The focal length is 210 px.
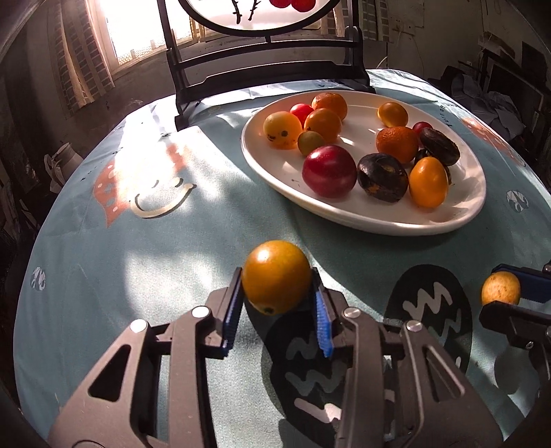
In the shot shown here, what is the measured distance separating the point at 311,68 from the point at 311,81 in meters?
0.09

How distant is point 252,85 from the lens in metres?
0.34

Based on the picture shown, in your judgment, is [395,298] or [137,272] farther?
[137,272]

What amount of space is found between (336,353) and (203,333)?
51 millimetres

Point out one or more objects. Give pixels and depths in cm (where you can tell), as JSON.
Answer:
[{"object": "teal patterned cloth", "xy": [137, 248], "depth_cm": 15.3}, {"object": "red plum", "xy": [328, 171], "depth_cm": 13.9}, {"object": "orange fruit", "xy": [275, 276], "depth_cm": 9.5}, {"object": "white oval plate", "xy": [461, 214]}]

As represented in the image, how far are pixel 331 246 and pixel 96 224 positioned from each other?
23.8 centimetres

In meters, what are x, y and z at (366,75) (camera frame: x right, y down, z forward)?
(0.168, -0.266, 0.300)

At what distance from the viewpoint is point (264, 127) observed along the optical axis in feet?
0.65

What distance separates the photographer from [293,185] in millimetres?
170

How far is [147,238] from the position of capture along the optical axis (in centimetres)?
15.9

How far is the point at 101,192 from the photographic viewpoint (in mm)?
204

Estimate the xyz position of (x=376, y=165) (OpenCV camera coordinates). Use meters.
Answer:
(0.078, -0.041, 0.145)

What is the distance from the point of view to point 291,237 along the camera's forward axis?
0.15m

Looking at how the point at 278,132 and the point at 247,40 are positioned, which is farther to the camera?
the point at 247,40

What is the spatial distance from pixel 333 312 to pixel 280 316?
0.04 m

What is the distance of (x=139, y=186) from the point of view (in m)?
0.20

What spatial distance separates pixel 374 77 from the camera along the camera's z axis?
0.42 m

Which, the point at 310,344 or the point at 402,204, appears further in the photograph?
the point at 402,204
